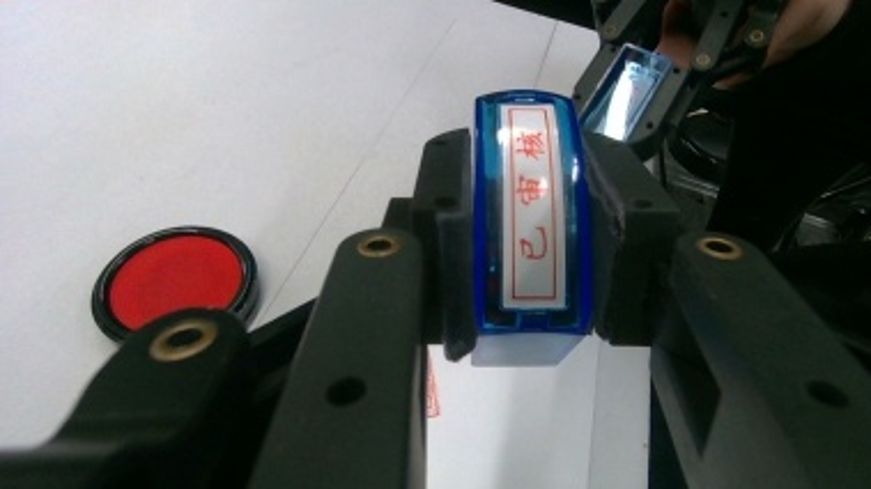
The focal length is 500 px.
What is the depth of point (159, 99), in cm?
32.8
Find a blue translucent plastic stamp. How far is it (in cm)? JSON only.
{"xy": [532, 253], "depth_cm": 8.4}
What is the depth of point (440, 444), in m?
0.223
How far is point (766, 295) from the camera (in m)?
0.066
